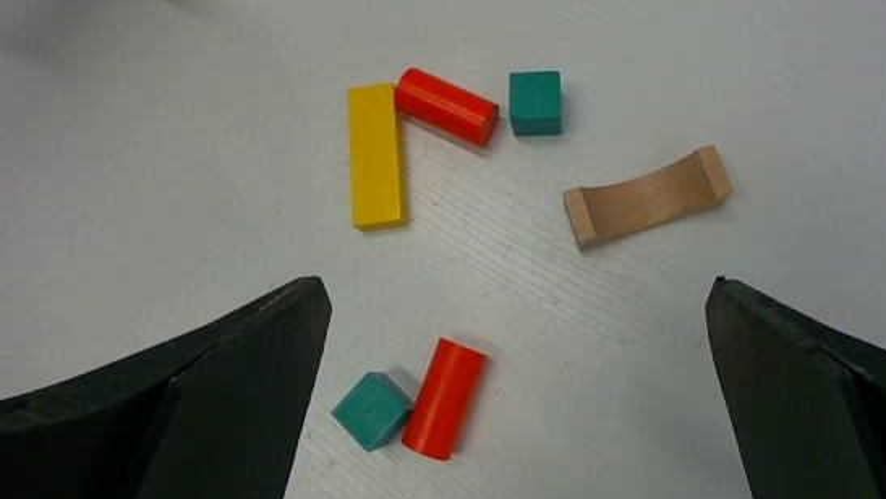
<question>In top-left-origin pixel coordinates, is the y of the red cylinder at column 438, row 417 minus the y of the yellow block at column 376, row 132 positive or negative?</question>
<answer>Positive.</answer>
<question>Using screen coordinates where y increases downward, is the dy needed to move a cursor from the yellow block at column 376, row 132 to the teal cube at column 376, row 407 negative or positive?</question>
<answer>Positive.</answer>
